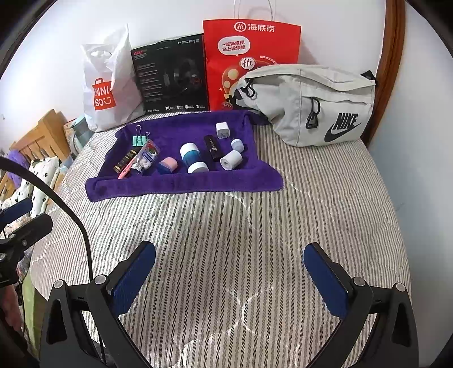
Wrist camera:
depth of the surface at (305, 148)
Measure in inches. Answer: That's 15 in.
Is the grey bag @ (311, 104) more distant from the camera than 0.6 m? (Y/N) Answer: N
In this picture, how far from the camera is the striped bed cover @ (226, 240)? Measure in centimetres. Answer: Close to 25 cm.
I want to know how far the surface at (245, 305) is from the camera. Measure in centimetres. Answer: The surface at (245, 305) sits about 19 cm away.
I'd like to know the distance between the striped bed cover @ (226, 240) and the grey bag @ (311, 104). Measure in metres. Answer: I get 0.29 m.
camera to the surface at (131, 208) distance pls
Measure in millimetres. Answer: 288 mm, roughly.
